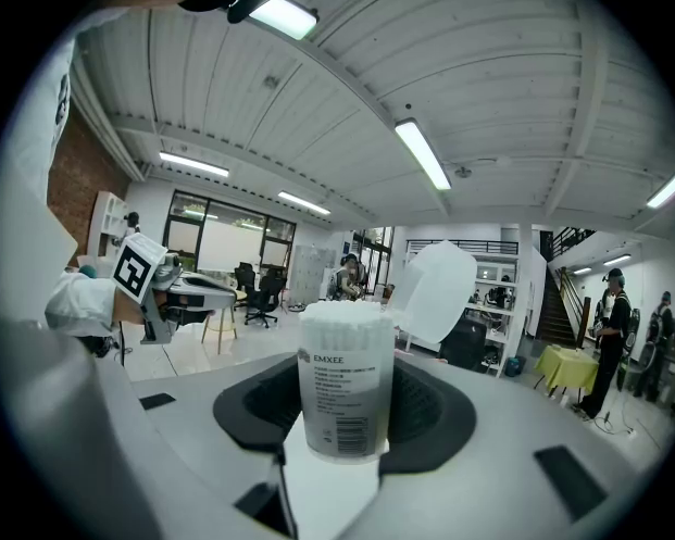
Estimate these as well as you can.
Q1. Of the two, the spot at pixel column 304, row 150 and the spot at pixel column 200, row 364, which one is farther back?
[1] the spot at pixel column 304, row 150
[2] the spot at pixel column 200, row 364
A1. 1

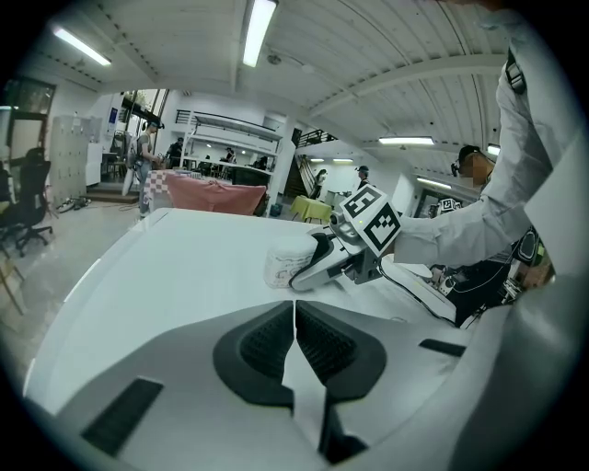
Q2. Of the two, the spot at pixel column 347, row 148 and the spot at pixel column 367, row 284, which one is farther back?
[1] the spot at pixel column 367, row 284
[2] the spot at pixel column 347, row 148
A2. 2

